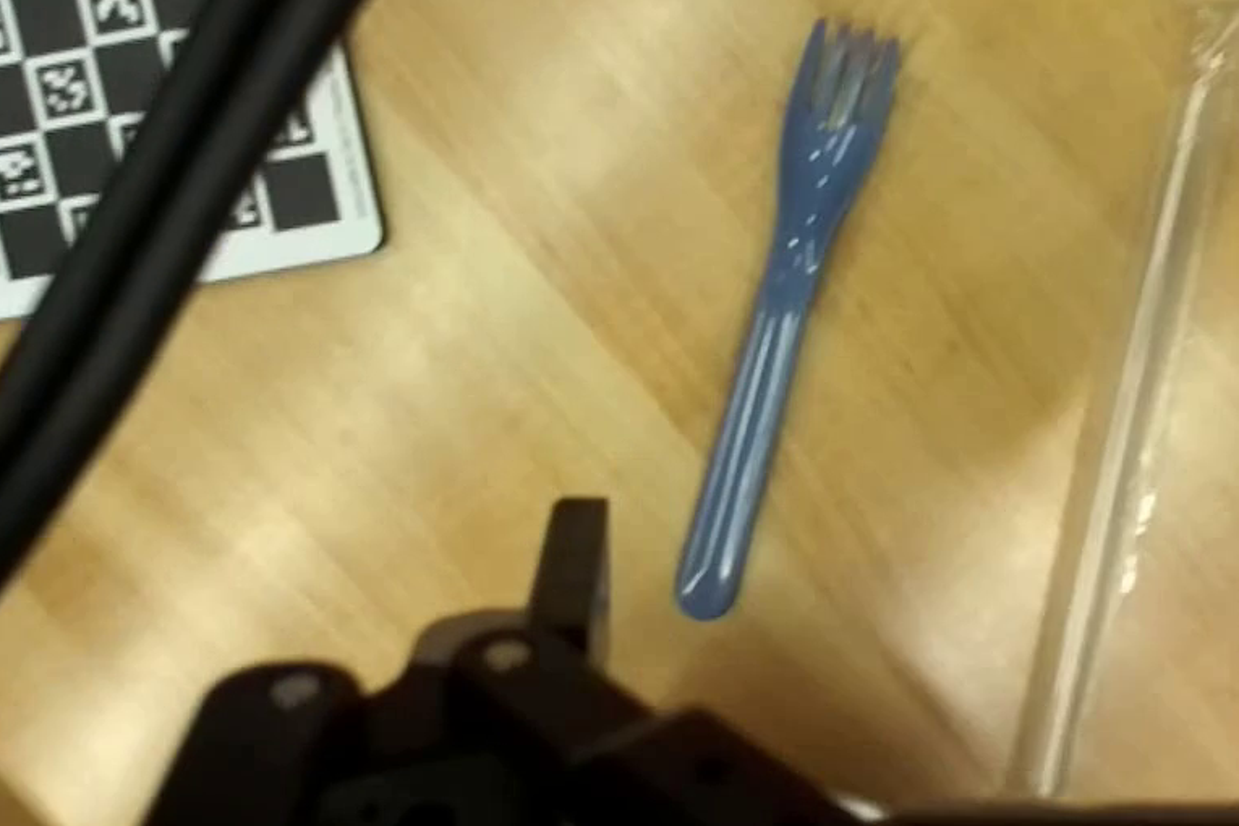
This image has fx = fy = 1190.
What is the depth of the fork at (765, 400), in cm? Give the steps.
Real size ≈ 17.3 cm
Edge pixels: (711, 618), (858, 29)
Size in pixels = sqrt((858 - 711)^2 + (618 - 29)^2) = 607 px
Depth = focal length * real size / size in pixels = 1190 * 17.3 / 607 = 33.9 cm
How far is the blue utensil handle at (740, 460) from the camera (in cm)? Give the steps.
Real size ≈ 10.7 cm
Edge pixels: (699, 617), (792, 263)
Size in pixels = sqrt((792 - 699)^2 + (617 - 263)^2) = 366 px
Depth = focal length * real size / size in pixels = 1190 * 10.7 / 366 = 34.8 cm
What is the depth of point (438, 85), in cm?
34.3
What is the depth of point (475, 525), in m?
0.355
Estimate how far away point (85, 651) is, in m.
0.368
